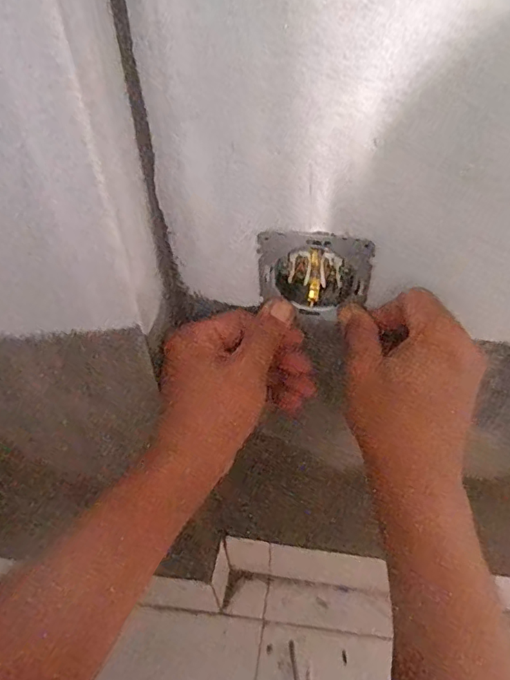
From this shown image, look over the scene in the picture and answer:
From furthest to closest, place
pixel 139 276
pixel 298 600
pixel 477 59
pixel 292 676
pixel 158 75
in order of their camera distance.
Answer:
pixel 298 600 > pixel 292 676 > pixel 139 276 > pixel 158 75 > pixel 477 59

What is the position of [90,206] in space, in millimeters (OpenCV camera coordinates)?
(-78, -63, 251)

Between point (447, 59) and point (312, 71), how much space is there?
0.061 m

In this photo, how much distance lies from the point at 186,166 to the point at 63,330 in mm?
122

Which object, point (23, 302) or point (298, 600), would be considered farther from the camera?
point (298, 600)

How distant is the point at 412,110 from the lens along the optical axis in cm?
25.0

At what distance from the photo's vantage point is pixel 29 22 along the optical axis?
199 mm

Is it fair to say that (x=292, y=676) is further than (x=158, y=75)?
Yes

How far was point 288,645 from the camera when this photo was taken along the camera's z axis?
0.608 m

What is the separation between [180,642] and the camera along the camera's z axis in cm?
62.4

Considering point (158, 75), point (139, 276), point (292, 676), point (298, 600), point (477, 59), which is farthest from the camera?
point (298, 600)

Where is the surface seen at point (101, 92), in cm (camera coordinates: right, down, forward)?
(-6.7, -10.8, 23.2)

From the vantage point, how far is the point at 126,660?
608 mm

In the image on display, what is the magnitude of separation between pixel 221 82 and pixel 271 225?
82 millimetres

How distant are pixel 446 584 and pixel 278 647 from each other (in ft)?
1.445

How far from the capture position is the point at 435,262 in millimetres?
307

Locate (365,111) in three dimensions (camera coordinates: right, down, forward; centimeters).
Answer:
(5.4, -11.2, 25.5)

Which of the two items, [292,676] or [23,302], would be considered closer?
[23,302]

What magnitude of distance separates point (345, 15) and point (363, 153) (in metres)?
0.062

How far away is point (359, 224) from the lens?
0.977ft

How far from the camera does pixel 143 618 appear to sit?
632 mm

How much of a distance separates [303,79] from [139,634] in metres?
0.635

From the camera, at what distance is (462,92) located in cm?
24.1
